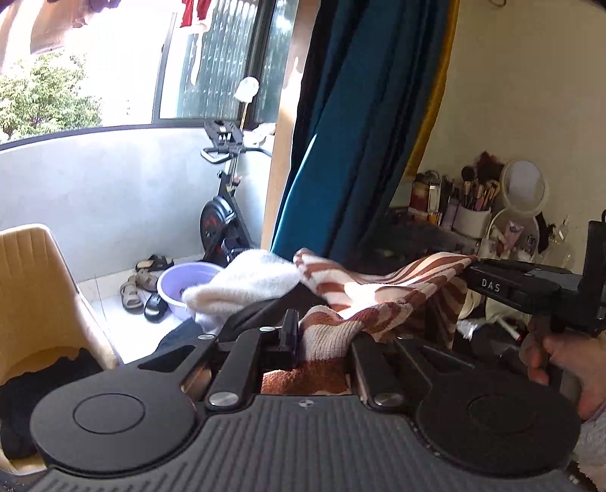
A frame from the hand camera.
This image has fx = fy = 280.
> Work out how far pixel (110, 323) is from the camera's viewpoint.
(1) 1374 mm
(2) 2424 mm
1
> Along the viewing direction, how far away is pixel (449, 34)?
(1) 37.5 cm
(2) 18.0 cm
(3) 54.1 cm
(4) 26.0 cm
3
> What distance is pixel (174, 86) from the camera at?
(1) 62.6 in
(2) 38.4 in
1
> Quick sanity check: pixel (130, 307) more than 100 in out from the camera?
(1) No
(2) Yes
1
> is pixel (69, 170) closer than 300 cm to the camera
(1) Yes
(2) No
1
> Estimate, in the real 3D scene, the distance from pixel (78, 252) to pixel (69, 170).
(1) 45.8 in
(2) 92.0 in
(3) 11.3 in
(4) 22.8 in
4
